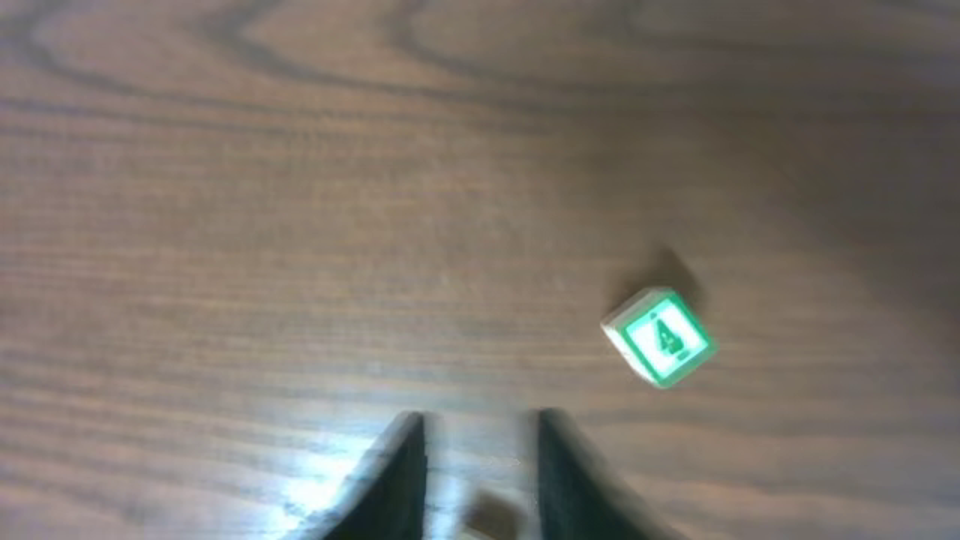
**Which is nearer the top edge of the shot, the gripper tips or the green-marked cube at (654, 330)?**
The green-marked cube at (654, 330)

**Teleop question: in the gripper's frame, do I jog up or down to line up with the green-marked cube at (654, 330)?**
Down

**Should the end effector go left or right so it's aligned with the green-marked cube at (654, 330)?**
Right

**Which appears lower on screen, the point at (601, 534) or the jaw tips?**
The point at (601, 534)

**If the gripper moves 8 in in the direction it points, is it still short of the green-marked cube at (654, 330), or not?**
No

